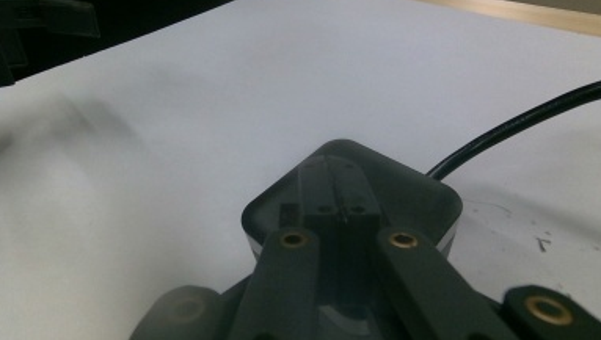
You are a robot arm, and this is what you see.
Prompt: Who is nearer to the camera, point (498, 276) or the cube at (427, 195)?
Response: The cube at (427, 195) is closer.

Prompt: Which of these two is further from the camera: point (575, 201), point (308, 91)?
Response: Point (308, 91) sits farther back.

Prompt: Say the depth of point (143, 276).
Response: The depth is 174 mm.

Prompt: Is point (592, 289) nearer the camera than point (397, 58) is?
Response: Yes.

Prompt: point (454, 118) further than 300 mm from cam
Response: No.

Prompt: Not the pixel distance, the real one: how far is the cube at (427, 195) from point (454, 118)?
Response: Looks like 160 mm.

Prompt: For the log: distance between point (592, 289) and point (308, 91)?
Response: roughly 213 mm

